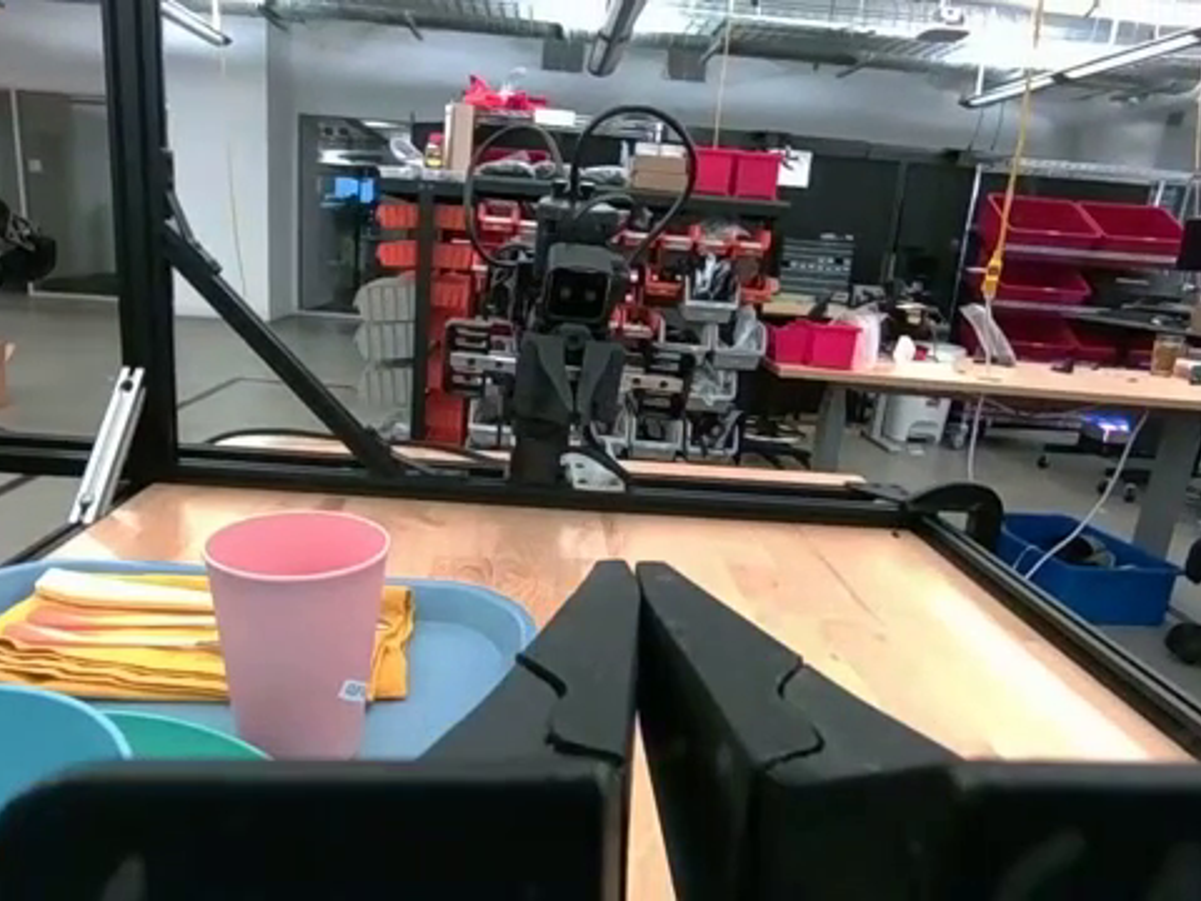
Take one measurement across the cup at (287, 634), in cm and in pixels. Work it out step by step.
Actual span ≈ 6.7 cm
Endpoints: (218, 634), (379, 634)
Apparent span = 379 - 218 = 161 px
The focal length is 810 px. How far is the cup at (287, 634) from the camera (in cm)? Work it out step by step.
Distance = focal length × actual span / apparent span = 810 × 6.7 / 161 = 33.7 cm
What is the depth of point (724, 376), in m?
2.335
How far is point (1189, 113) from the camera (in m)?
4.479
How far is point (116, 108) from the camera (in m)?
0.669
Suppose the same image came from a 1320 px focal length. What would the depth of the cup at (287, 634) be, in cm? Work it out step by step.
Distance = focal length × actual span / apparent span = 1320 × 6.7 / 161 = 54.9 cm
